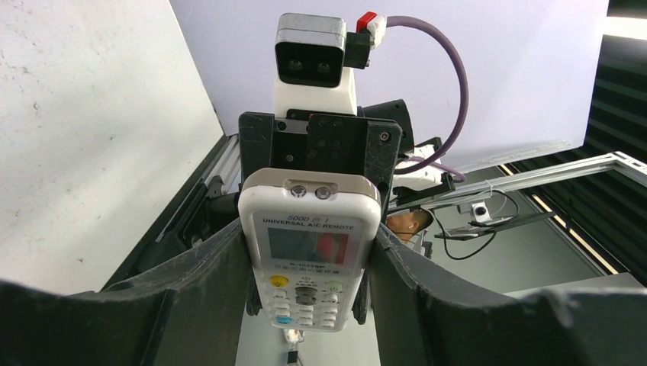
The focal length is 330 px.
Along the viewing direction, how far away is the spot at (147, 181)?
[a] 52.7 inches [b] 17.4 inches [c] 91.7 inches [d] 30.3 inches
[b] 17.4 inches
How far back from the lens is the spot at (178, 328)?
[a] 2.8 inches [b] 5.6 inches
[a] 2.8 inches
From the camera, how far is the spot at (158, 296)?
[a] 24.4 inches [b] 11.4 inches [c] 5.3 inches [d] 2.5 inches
[d] 2.5 inches
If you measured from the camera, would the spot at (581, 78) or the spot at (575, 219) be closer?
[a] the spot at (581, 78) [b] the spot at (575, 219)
[a] the spot at (581, 78)
